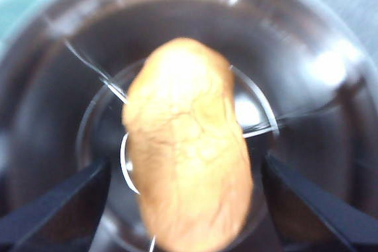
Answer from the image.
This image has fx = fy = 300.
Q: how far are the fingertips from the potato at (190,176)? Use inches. I estimate 0.6 inches.
